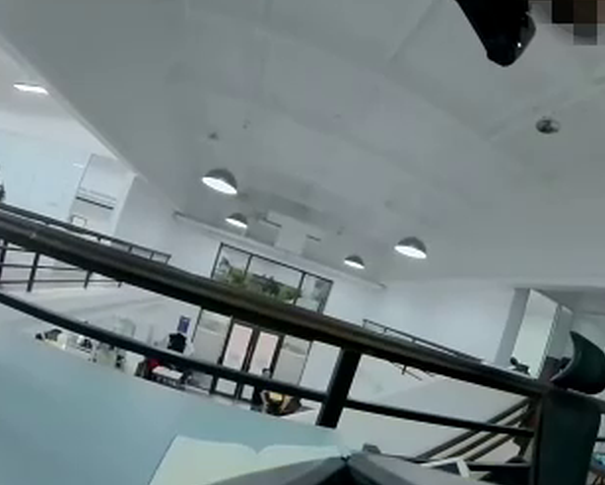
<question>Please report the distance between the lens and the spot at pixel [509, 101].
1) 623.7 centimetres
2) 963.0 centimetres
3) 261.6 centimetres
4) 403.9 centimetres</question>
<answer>3</answer>
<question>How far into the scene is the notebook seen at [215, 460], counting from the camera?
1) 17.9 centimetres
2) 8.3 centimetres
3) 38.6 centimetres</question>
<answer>3</answer>
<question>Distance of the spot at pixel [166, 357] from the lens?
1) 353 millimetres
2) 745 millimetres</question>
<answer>2</answer>
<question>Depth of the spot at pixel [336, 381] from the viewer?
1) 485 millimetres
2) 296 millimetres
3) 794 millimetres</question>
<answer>3</answer>
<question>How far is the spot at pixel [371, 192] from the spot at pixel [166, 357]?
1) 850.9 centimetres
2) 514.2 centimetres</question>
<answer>2</answer>
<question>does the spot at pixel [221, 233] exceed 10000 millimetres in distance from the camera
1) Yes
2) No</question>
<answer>2</answer>
